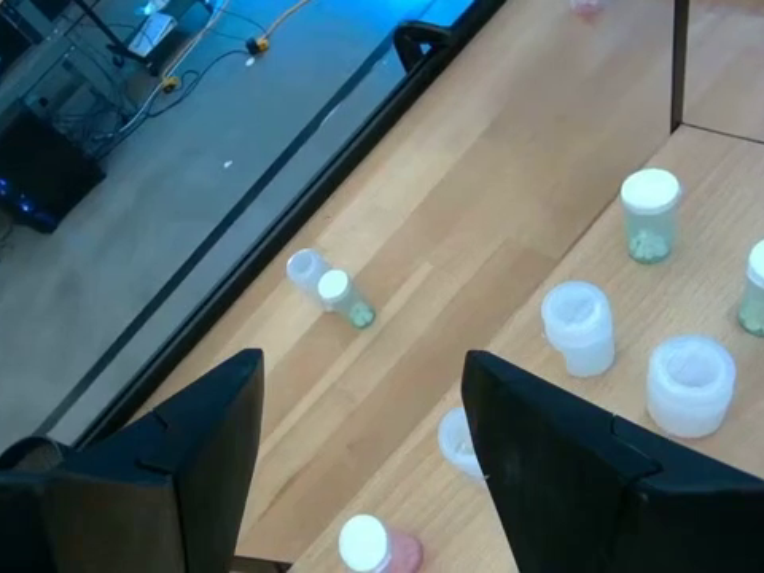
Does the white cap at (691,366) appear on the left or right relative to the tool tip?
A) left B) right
B) right
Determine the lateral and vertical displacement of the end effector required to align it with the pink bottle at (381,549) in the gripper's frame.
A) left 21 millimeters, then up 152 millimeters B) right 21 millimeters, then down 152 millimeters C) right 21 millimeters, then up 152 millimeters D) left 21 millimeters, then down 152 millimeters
B) right 21 millimeters, then down 152 millimeters
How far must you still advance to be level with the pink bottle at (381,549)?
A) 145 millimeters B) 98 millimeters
B) 98 millimeters
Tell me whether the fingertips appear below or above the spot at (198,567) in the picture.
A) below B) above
B) above
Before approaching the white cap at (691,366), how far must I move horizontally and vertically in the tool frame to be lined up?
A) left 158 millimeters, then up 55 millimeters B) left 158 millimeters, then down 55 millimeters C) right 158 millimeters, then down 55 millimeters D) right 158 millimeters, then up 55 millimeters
C) right 158 millimeters, then down 55 millimeters
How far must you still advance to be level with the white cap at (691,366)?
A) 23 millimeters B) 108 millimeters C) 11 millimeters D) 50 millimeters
B) 108 millimeters
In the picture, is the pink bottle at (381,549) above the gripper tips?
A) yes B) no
B) no
